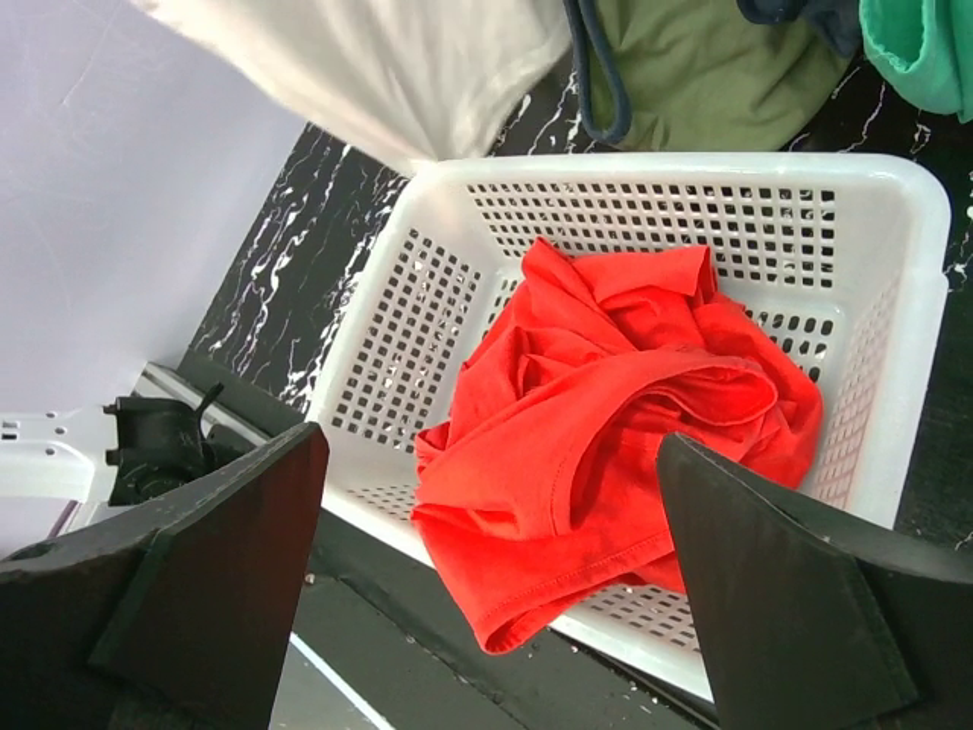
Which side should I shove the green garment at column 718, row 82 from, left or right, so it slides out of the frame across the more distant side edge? Right.
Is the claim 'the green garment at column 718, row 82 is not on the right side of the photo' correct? No.
